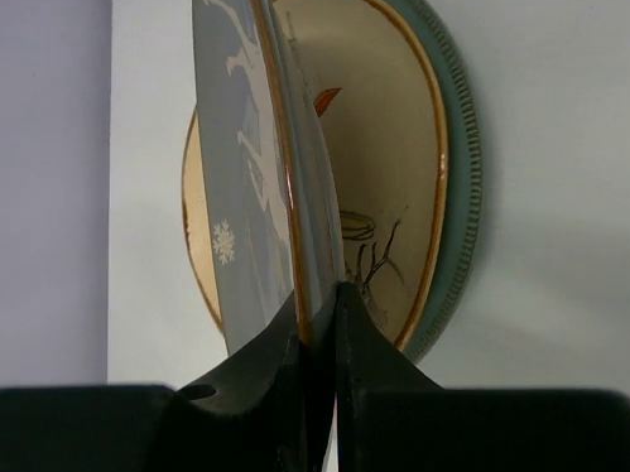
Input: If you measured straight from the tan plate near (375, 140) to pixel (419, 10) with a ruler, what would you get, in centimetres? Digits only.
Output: 5.5
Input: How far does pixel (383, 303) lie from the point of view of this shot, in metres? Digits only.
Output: 0.205
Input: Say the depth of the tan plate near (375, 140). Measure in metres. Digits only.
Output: 0.210
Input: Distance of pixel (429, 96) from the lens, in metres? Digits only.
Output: 0.188
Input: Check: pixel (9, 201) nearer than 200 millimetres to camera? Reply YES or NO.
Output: NO
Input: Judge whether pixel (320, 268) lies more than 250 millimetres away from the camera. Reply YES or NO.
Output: NO
